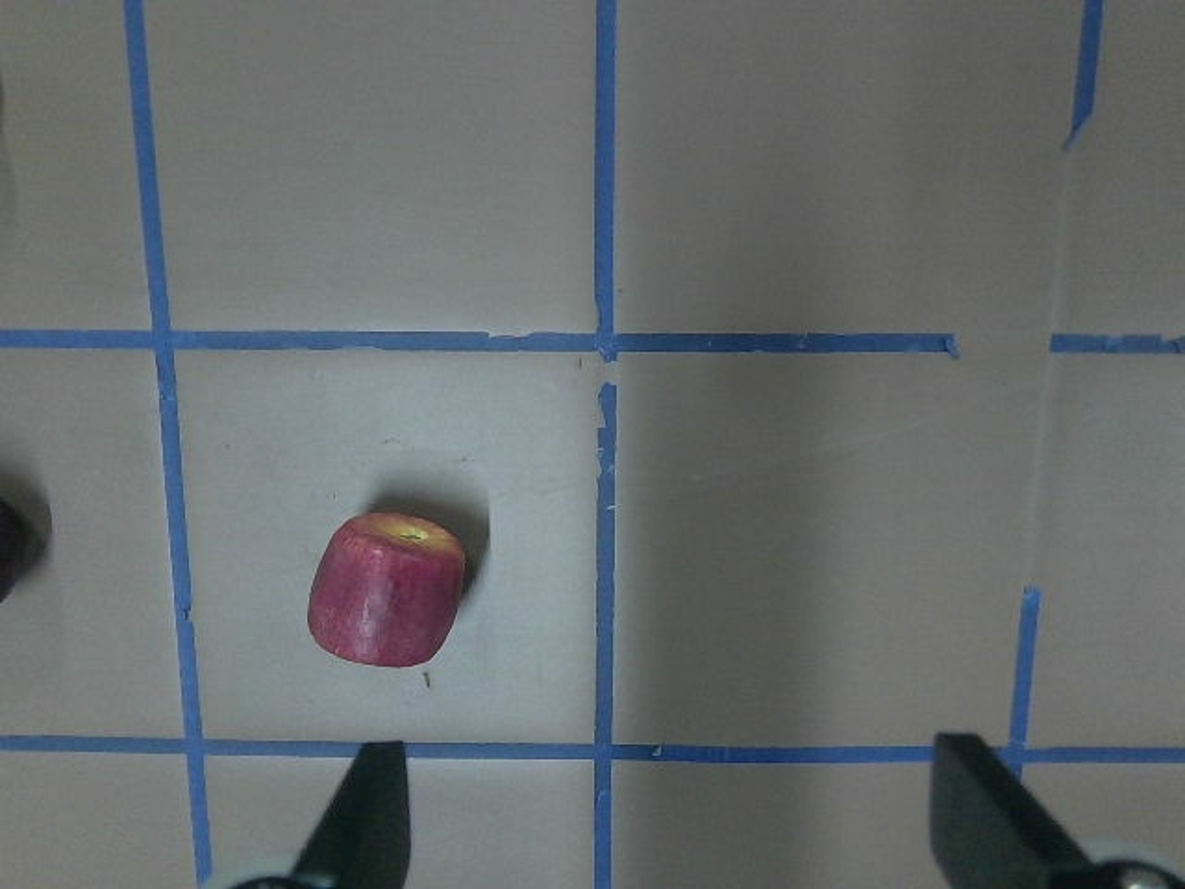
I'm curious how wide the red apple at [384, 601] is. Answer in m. 0.071m or so.
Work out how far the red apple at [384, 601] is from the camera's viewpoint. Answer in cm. 41.5cm, roughly.
